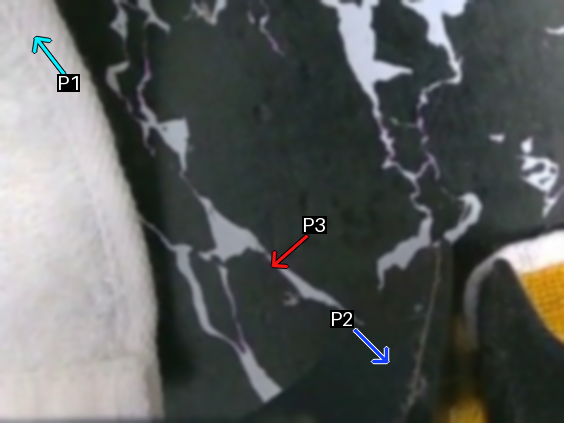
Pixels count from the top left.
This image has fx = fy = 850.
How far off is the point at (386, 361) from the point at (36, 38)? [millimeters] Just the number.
72
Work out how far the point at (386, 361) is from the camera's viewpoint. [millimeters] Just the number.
96
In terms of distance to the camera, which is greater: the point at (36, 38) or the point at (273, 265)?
point at (273, 265)
